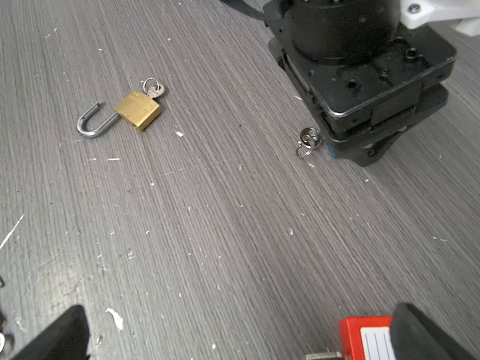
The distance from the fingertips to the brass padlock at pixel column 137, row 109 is 21.7 centimeters.
